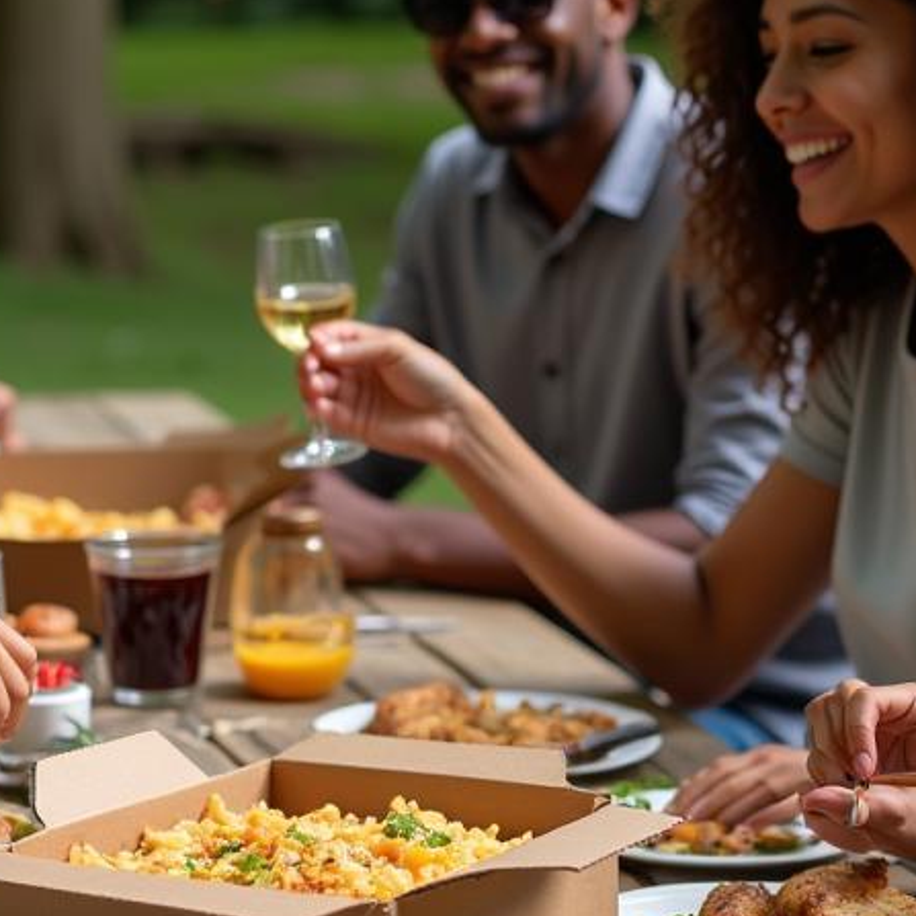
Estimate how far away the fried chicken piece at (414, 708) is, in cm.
334.2
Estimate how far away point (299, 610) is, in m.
3.598
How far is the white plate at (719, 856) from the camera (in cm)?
281.1
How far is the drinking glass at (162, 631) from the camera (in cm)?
350.2
